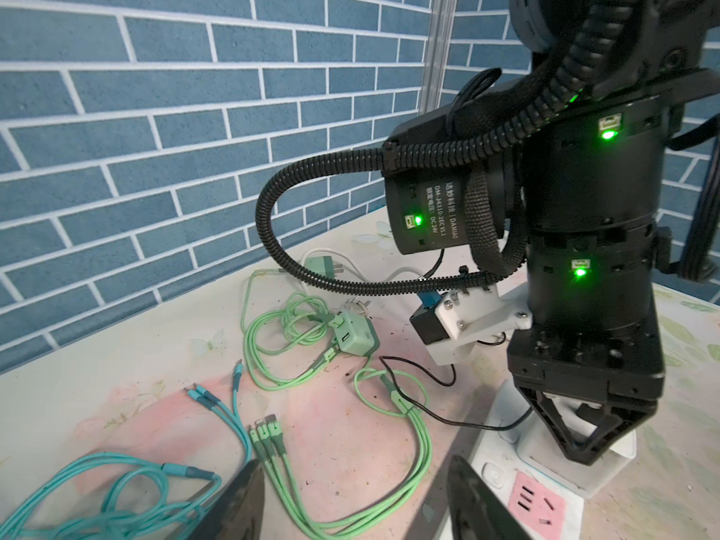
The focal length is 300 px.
How far into the scene is point (404, 202), counting from the camera?
16.9 centimeters
How far from the camera would you say point (164, 207) is?
41.0 centimeters
How much farther off is point (171, 287) than point (438, 342)?
21.6 centimeters
what is distance of point (363, 49) to the camera
56.3 centimeters
Depth reading at point (513, 248)?
17.5 centimeters
Guess how far point (195, 396) is from the lens.
29.6 centimeters
For the log: distance between point (171, 287) and point (513, 248)?
47.0 centimeters
What's the as-the-crow-flies distance from point (363, 49) to point (404, 202)?
51.1 centimeters
